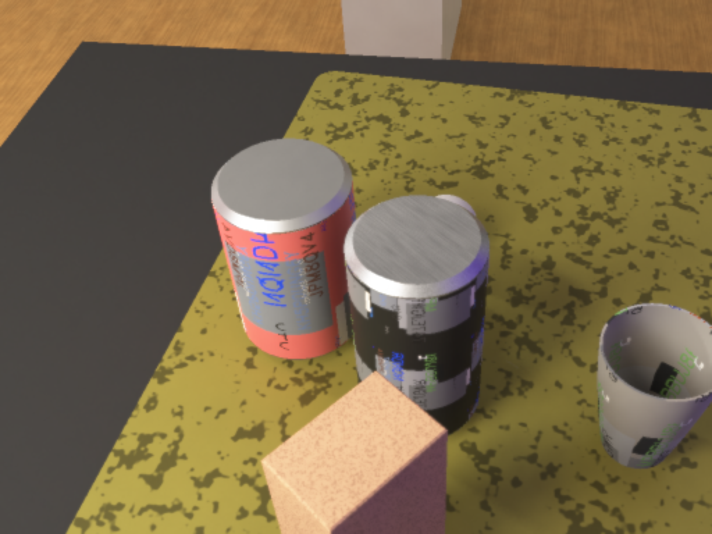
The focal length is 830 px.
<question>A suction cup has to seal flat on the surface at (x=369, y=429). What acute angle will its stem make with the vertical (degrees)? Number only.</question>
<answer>0</answer>
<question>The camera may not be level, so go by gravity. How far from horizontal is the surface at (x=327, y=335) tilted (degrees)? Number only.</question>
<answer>90</answer>
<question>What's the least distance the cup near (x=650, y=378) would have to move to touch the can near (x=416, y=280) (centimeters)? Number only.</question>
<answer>5.4</answer>
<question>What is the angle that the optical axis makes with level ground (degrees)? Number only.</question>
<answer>46</answer>
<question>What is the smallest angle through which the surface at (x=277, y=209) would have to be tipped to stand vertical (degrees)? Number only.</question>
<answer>90</answer>
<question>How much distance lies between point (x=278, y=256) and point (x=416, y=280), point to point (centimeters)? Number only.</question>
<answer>9.0</answer>
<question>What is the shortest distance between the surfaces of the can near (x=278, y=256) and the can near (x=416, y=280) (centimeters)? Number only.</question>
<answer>2.1</answer>
